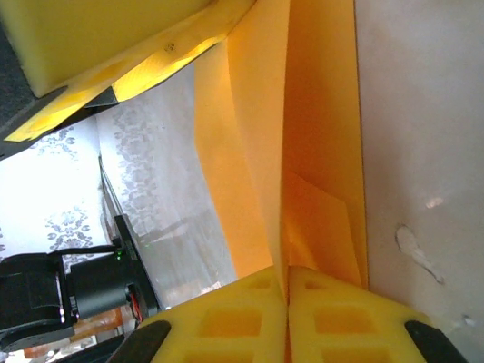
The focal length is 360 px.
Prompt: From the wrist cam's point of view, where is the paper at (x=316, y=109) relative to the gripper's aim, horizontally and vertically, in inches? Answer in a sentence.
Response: You'd go 0.2in right and 1.7in up.

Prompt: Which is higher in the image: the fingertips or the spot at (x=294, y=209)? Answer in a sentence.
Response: In the image, the spot at (x=294, y=209) appears higher than the fingertips.

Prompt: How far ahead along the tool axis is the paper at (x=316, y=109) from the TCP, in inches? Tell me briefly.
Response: The paper at (x=316, y=109): 0.5in.

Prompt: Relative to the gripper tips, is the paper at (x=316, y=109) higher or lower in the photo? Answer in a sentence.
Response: In the photo, the paper at (x=316, y=109) appears higher than the gripper tips.

